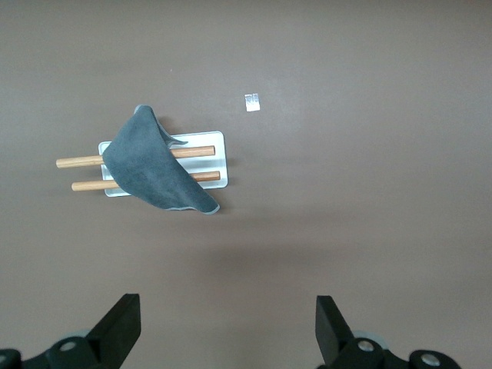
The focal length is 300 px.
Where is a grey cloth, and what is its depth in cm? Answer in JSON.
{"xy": [141, 163], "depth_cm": 43.4}
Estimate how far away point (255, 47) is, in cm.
54.2
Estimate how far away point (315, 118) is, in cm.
55.3
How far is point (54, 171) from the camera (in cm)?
58.3
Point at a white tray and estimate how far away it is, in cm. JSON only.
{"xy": [214, 163], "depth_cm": 56.5}
